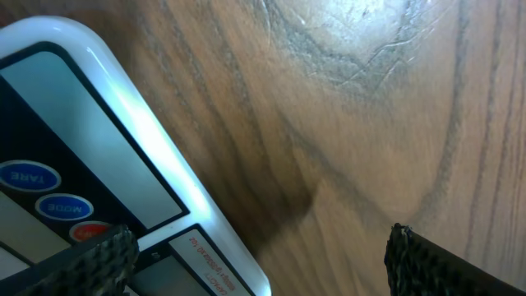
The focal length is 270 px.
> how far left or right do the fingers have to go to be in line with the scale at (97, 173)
Measured sideways from the fingers, the position of the scale at (97, 173) is 53 millimetres left.
